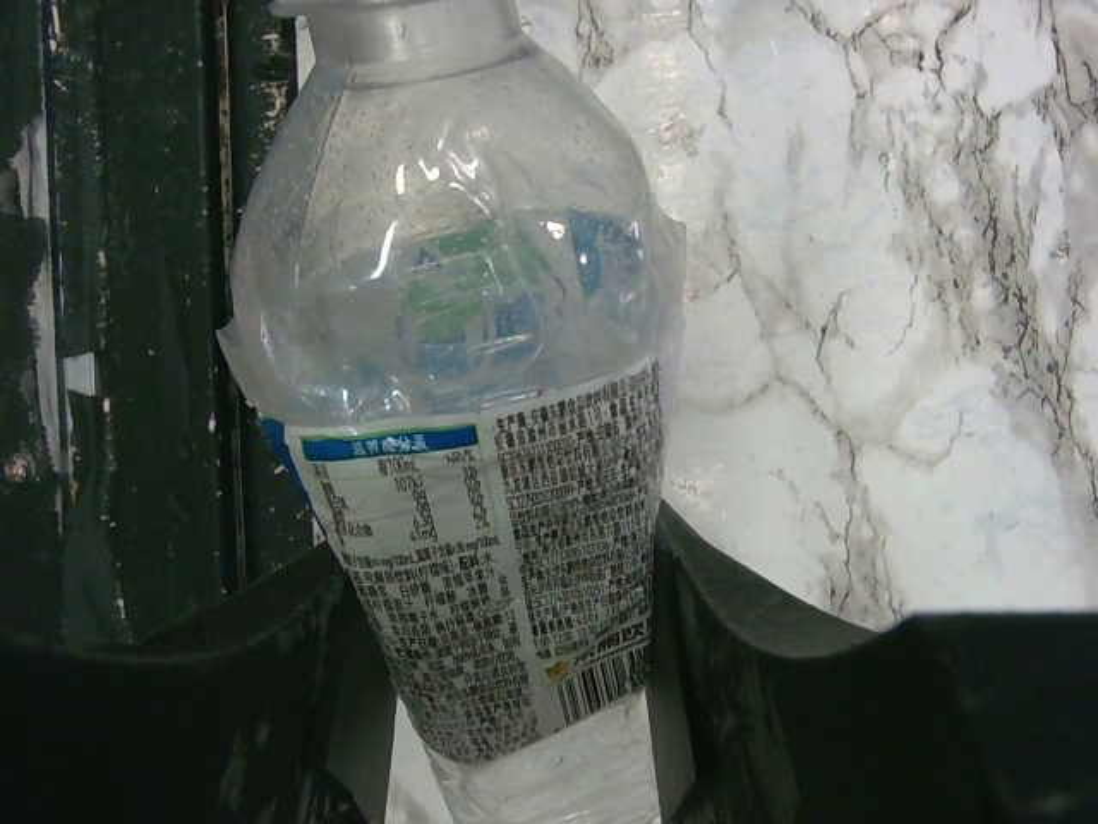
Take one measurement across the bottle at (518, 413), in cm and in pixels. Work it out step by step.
Actual size ≈ 5.4 cm
Endpoints: (249, 401), (664, 420)
Size in the image = √((664 - 249)² + (420 - 401)²) = 415 px
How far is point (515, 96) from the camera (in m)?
0.080
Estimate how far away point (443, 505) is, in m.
0.084
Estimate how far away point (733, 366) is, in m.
0.243
